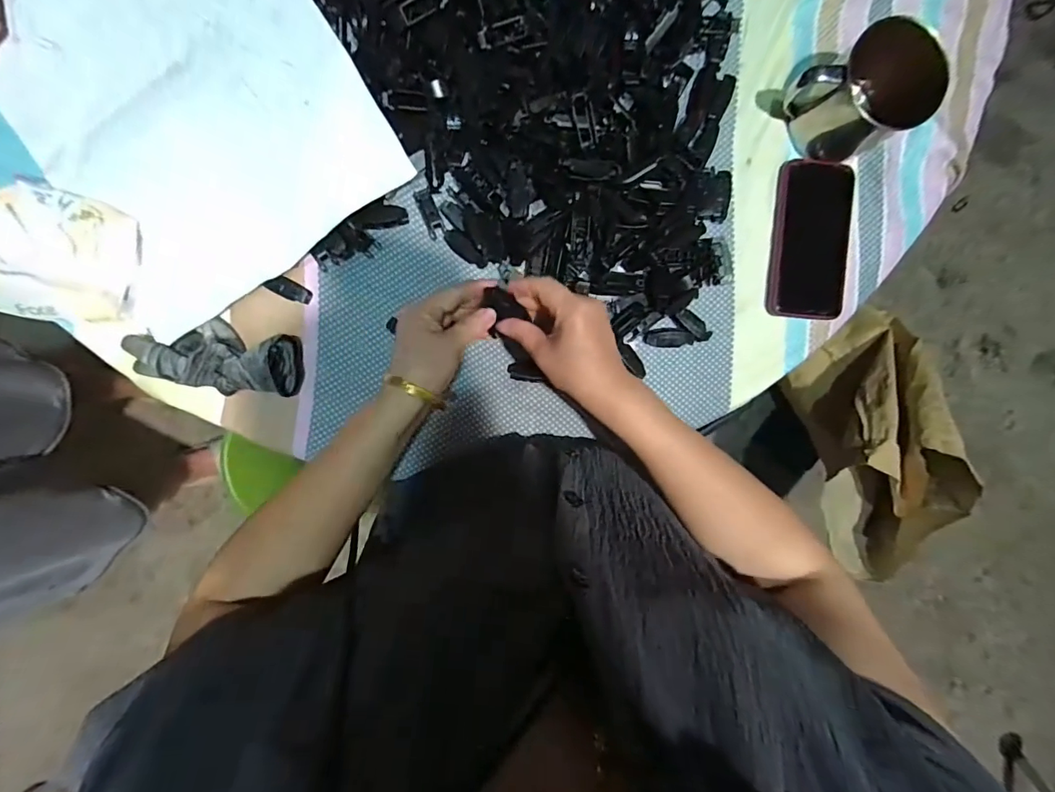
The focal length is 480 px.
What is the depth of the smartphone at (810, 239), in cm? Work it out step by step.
Edge pixels: (817, 162), (802, 319)
True span across the view ≈ 16.5 cm
Apparent span = sqrt((817 - 802)^2 + (319 - 162)^2) = 158 px
Depth = focal length * true span / apparent span = 480 * 16.5 / 158 = 50.1 cm
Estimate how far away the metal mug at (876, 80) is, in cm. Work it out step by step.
Edge pixels: (793, 147), (941, 47)
True span across the view ≈ 16.8 cm
Apparent span = sqrt((941 - 793)^2 + (147 - 47)^2) = 179 px
Depth = focal length * true span / apparent span = 480 * 16.8 / 179 = 45.1 cm
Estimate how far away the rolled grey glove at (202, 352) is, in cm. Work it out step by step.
Edge pixels: (124, 337), (304, 379)
True span across the view ≈ 17.1 cm
Apparent span = sqrt((304 - 124)^2 + (379 - 337)^2) = 185 px
Depth = focal length * true span / apparent span = 480 * 17.1 / 185 = 44.4 cm
